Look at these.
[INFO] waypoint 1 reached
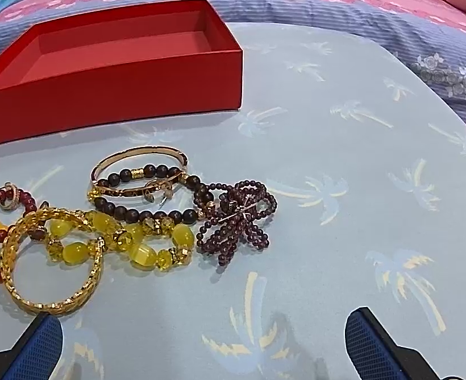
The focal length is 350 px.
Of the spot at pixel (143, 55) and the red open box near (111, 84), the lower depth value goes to the red open box near (111, 84).
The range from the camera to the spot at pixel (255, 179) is 0.218 m.
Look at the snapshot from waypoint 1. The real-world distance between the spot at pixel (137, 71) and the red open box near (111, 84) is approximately 0.022 m.
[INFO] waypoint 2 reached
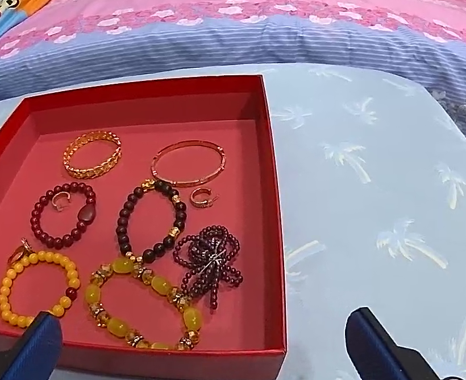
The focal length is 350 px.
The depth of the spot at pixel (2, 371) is 0.061 m.
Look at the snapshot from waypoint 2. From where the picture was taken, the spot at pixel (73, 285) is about 0.206 m away.
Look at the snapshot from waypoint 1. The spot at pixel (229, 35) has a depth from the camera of 0.284 m.
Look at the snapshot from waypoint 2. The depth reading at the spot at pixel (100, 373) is 0.170 m.
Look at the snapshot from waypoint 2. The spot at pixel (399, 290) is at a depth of 0.201 m.
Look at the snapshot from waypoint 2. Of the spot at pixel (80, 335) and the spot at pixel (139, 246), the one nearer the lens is the spot at pixel (80, 335).
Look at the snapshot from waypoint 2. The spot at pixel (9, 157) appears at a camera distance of 0.287 m.
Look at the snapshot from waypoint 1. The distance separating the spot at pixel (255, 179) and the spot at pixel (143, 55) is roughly 0.254 m.
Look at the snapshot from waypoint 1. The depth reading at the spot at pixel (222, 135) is 0.253 m.
